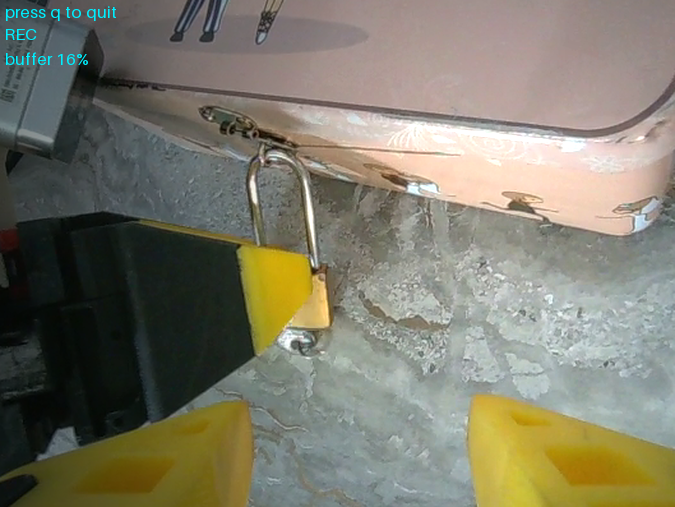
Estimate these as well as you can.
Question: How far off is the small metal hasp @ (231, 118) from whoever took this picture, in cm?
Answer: 15.5

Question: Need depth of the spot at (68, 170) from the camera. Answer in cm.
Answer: 33.4

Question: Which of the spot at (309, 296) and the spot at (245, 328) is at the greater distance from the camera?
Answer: spot at (309, 296)

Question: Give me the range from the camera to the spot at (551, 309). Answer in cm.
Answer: 16.9

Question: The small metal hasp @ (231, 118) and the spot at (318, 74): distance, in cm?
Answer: 3.8

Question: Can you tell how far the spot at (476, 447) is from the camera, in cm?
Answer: 8.9

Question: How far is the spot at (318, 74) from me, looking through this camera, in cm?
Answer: 12.9

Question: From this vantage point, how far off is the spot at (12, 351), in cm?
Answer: 13.3

